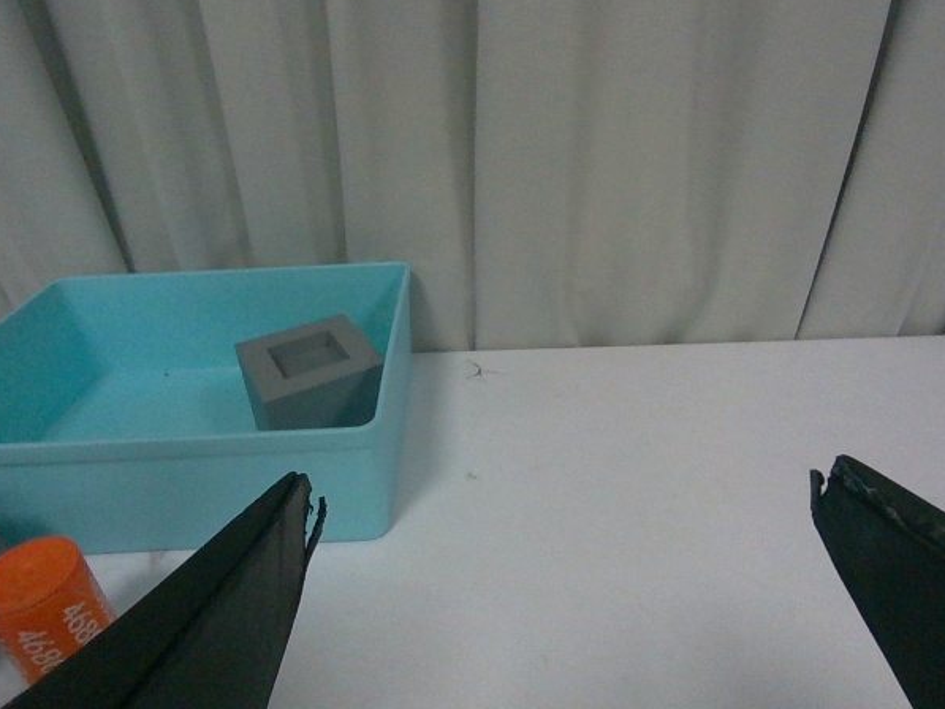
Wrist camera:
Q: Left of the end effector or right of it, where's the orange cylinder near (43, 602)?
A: left
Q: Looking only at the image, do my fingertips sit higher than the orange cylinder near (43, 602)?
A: yes
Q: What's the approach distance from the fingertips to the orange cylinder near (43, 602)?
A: 0.119 meters
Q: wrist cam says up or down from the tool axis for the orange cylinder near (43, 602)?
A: down
